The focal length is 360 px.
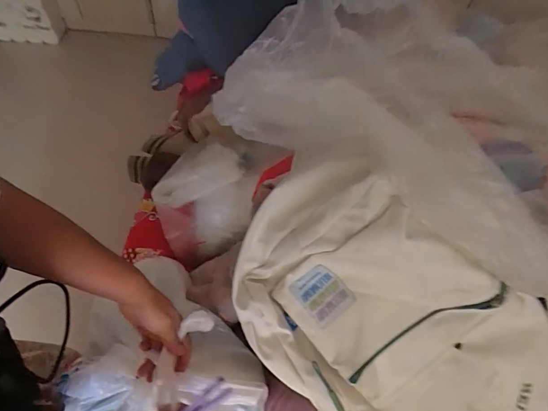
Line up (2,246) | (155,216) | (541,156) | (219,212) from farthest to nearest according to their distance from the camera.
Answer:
(155,216) → (219,212) → (541,156) → (2,246)

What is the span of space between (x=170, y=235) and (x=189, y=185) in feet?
0.359

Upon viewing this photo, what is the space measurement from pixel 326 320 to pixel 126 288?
25.2 cm

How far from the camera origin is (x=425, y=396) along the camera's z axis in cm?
41.0

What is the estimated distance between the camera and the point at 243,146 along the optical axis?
29.98 inches

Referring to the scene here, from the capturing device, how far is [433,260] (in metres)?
0.370

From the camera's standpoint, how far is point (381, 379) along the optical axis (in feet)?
1.363

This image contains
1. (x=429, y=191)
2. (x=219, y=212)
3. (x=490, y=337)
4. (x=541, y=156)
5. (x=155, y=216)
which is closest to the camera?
(x=429, y=191)

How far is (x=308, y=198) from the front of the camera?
0.440 metres

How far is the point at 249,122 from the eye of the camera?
0.462m

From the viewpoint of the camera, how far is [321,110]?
370 millimetres

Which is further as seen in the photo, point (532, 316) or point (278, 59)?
point (532, 316)

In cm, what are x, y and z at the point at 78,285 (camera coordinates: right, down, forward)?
(-24.1, 9.9, 42.9)

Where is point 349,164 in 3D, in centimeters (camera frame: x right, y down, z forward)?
(8.2, -4.6, 40.9)

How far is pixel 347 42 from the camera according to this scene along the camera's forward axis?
0.337 m

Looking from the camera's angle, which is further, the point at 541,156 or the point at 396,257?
the point at 541,156

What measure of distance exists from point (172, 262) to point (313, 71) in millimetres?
469

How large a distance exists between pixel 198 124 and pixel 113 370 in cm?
56.7

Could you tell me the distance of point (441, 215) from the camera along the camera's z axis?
33.0 centimetres

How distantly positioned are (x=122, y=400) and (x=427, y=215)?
0.442 m

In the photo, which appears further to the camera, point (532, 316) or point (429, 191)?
point (532, 316)

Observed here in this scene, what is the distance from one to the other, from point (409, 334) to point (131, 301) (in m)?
0.335

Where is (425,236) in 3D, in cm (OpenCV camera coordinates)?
(14.4, 3.0, 36.1)
